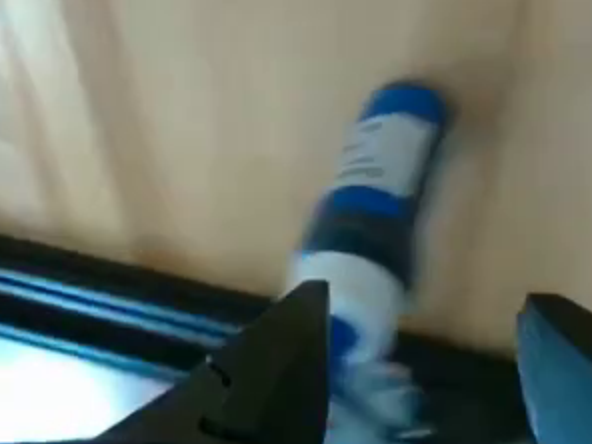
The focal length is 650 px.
Where along the depth axis is the spot at (283, 185), counting from the camera (centimeters)? -> Looks like 27.2 cm.
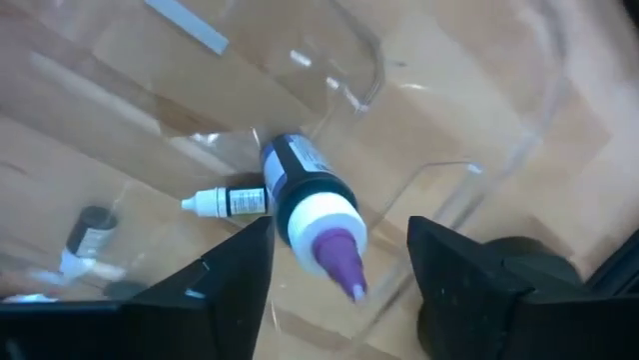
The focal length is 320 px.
Where along the depth axis is the spot at (487, 176), counting from the camera (centimeters)? -> Looks like 24.8 cm.
